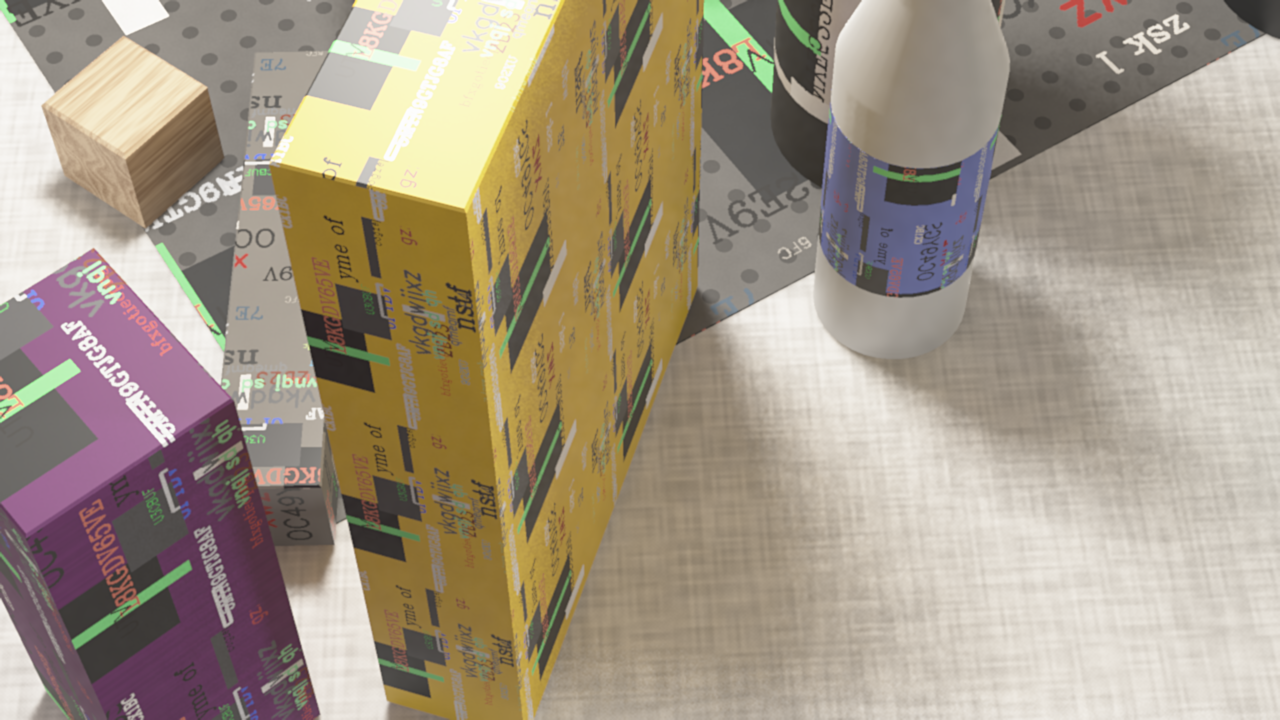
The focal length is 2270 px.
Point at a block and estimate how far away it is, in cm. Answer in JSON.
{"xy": [134, 131], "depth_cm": 88.5}
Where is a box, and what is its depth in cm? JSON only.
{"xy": [134, 517], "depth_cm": 63.6}
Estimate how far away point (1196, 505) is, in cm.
84.0
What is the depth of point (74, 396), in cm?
63.2
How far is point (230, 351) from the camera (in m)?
0.83
